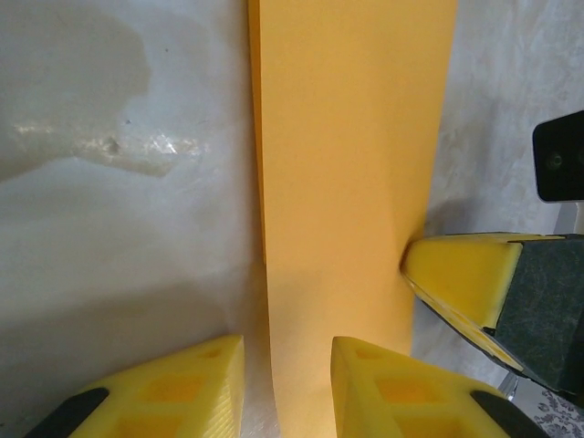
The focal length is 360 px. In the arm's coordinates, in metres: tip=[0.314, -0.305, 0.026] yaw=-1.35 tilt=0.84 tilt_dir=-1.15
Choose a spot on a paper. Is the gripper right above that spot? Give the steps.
Paper: at (347, 182)
Spot straight below the gripper: (262, 337)
Gap right in the image ≈ 0.033 m
Gap up in the image ≈ 0.040 m
Image right, in the arm's axes = (cos(yaw), sin(yaw)) = (cos(-1.35), sin(-1.35)) = (0.219, -0.976)
Image up, in the arm's axes = (-sin(yaw), cos(yaw)) = (0.976, 0.219)
Move = gap right × image right + gap up × image up = 0.033 × (0.219, -0.976) + 0.040 × (0.976, 0.219) = (0.046, -0.023) m
Target = tip + move = (0.314, -0.305) + (0.046, -0.023) = (0.360, -0.328) m
Distance to move = √(0.046² + (-0.023)²) = 0.051 m
Lined up (within 0.02 m)? 0.051 ≥ 0.02, so no
